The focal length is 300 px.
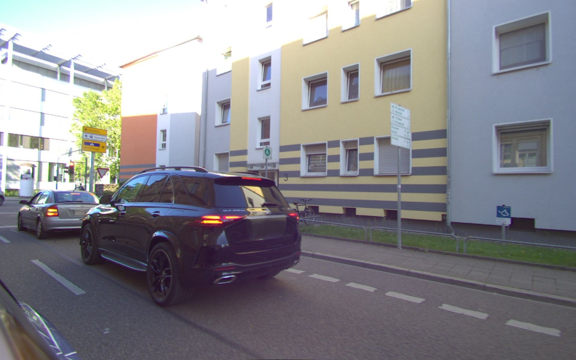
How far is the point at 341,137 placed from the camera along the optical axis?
11.4 meters

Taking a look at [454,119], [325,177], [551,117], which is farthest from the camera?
[325,177]

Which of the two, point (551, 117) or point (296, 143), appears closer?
point (551, 117)

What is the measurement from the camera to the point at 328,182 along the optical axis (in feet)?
38.5

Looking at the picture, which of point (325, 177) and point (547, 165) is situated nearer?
point (547, 165)

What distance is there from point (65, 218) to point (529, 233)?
41.4 feet

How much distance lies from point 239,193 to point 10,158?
56250 mm

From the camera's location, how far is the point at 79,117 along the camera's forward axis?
43.3 m

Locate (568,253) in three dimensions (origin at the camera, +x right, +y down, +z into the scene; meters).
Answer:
(6.50, 1.65, 6.82)

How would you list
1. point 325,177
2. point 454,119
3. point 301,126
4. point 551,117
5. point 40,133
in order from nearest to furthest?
point 551,117
point 454,119
point 325,177
point 301,126
point 40,133

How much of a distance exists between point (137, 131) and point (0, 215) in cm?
1134

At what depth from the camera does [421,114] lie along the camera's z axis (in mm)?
9607

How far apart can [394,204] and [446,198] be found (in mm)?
1594

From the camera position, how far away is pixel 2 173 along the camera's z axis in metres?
43.2

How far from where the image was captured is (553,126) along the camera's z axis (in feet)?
25.7

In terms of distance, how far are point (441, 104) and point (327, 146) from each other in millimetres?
4312

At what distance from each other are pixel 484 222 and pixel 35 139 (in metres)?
63.9

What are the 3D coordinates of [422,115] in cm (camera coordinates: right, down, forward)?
(457, -203, 985)

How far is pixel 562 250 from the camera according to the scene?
6691mm

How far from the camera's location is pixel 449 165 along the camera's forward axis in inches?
360

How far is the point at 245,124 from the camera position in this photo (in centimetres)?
1481

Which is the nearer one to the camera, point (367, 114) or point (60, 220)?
point (60, 220)

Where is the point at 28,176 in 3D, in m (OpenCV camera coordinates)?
(-31.35, -0.33, 36.81)
